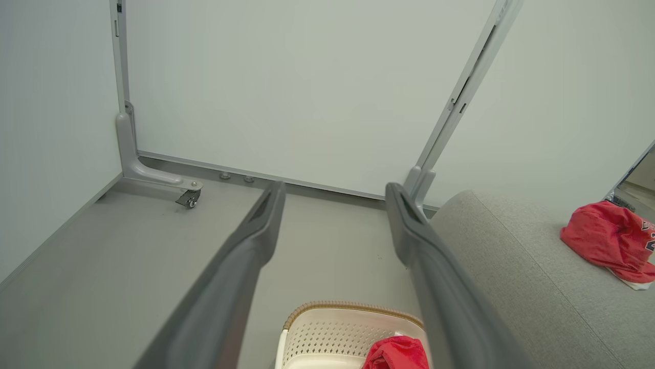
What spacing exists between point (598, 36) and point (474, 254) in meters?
0.850

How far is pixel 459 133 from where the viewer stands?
2.878 ft

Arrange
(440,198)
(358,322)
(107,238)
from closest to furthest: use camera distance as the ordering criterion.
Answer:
(358,322)
(107,238)
(440,198)

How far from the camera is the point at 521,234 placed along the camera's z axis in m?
0.498

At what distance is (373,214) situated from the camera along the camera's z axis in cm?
99.9

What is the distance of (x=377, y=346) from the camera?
470 mm

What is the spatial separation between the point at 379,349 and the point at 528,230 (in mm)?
384

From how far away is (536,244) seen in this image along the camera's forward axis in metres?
0.472

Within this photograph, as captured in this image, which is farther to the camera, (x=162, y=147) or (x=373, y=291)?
(x=162, y=147)

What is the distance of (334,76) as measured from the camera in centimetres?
73.7

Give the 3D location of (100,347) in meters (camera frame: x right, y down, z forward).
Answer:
(-0.409, 0.308, 0.421)

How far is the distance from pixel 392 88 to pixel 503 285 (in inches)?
23.11

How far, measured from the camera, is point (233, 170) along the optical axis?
34.12 inches

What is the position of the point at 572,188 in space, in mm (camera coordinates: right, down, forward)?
(1084, 53, 1062)

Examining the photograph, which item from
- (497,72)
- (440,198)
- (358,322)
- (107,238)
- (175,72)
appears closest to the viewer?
(358,322)

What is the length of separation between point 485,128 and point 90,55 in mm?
1112

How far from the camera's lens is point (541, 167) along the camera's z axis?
98.4cm

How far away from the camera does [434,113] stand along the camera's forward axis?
2.732ft

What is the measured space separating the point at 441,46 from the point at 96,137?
926 mm

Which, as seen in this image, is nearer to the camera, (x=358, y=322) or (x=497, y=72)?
(x=358, y=322)

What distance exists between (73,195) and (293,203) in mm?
586

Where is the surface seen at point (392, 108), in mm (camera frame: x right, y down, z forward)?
(212, -221, 808)

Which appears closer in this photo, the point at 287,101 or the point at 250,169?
the point at 287,101
